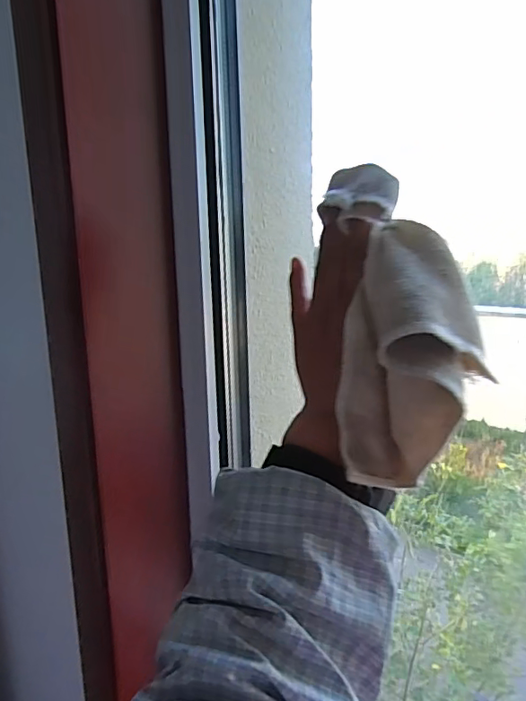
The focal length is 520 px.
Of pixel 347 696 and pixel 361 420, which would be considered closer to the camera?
pixel 347 696

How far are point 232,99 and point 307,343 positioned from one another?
0.266m

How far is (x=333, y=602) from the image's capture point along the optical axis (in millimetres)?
264

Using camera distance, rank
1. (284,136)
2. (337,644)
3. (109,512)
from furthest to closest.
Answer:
(284,136), (109,512), (337,644)

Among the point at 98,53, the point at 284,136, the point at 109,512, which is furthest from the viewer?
the point at 284,136

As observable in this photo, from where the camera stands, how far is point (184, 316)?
1.705ft

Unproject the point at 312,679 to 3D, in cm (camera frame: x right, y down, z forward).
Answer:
(2.4, 16.1, 25.4)

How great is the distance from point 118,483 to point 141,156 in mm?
323

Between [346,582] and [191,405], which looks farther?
[191,405]

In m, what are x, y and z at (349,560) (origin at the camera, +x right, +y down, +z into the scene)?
(0.047, 0.114, 0.281)

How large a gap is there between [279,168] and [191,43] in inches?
6.98

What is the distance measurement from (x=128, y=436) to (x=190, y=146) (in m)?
0.286

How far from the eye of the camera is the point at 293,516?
28.3cm

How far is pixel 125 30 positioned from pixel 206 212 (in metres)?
0.177

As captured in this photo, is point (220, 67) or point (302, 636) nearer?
point (302, 636)

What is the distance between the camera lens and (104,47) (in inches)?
18.01

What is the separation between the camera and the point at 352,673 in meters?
0.277

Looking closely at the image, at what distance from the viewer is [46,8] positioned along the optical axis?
0.422 m

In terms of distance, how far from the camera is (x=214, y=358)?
521 mm

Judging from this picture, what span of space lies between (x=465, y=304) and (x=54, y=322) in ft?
1.164

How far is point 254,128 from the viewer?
572 mm

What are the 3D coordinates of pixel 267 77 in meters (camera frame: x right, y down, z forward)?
(0.006, -0.306, 0.582)

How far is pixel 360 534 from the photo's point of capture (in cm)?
27.8
